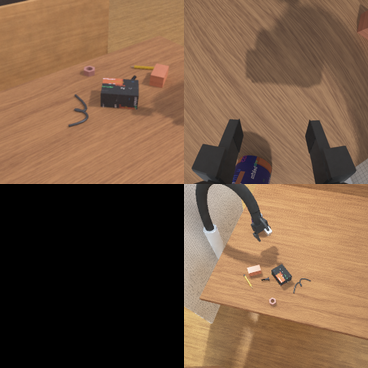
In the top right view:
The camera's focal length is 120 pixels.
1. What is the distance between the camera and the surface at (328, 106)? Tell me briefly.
It's about 0.171 meters away.
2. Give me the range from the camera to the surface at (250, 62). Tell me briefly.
That's 0.168 meters.
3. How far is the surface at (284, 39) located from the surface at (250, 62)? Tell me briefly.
I'd say 0.059 meters.
